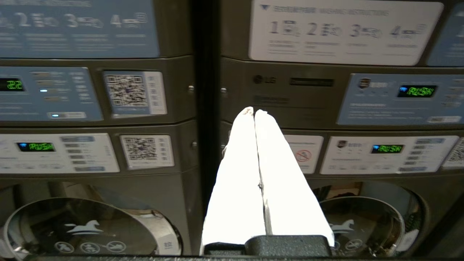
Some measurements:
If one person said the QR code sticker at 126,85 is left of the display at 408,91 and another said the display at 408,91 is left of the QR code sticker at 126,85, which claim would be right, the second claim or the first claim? the first claim
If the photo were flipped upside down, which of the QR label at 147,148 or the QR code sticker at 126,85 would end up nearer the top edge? the QR label
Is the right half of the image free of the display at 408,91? no
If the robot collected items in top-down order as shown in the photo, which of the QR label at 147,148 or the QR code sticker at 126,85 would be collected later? the QR label
